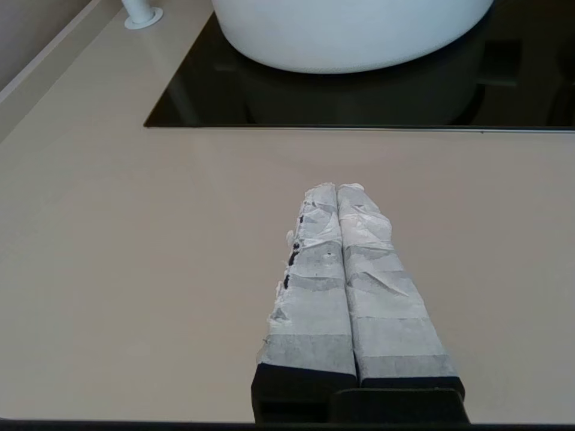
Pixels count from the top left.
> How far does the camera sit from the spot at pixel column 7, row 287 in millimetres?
328 millimetres
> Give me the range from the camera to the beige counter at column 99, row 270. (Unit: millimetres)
320 millimetres
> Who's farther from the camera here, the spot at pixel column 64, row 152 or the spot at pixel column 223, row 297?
the spot at pixel column 64, row 152
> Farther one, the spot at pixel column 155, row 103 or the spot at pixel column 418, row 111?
the spot at pixel column 155, row 103
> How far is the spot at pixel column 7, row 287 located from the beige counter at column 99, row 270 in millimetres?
81 millimetres
